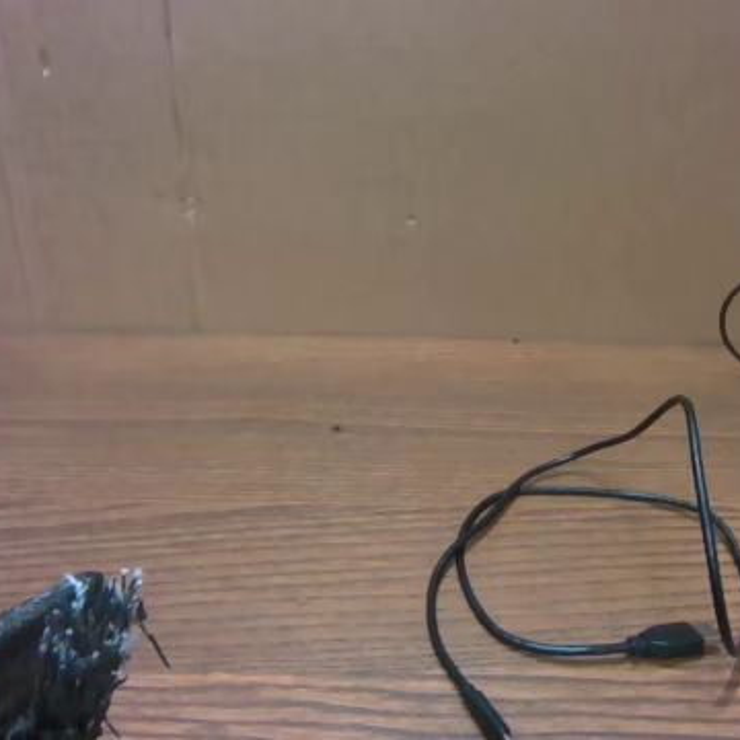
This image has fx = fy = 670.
Lining the jaws up with the plug located at (669,640) requires a translation of 94 mm right and 174 mm down.
The depth of the plug located at (669,640) is 310 mm.
